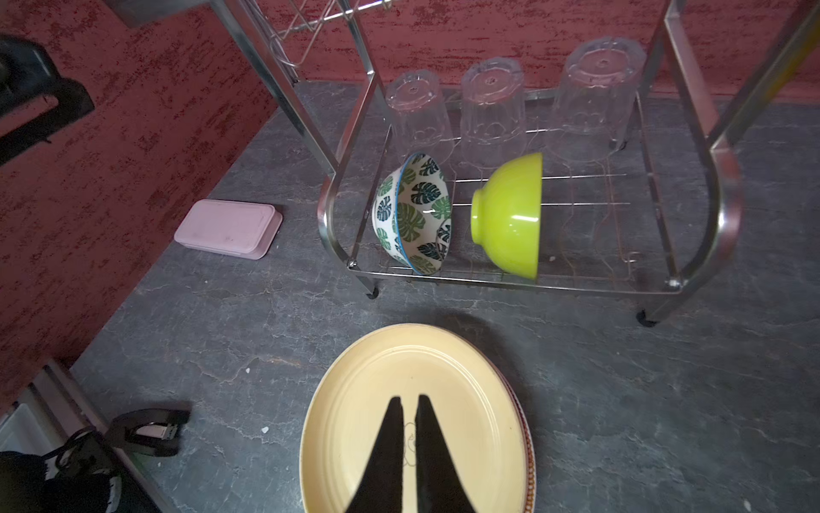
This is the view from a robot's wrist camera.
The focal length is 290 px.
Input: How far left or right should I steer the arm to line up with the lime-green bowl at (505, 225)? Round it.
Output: 9 cm right
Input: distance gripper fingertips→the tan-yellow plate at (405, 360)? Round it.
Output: 22 cm
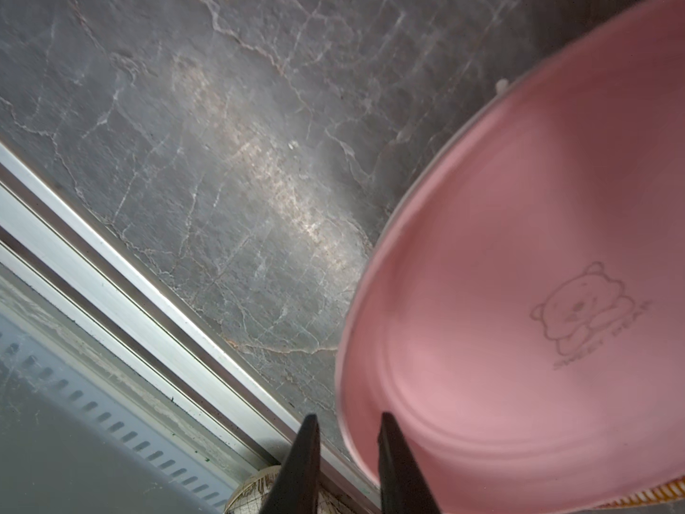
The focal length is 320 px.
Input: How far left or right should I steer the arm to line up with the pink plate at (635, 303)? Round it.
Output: 11 cm right
